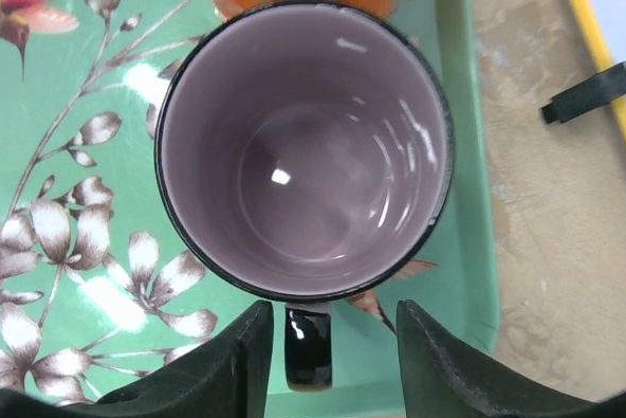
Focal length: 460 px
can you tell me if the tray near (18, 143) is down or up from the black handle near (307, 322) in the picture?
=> up
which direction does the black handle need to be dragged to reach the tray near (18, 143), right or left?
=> left
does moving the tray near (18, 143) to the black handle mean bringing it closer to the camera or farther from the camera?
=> closer
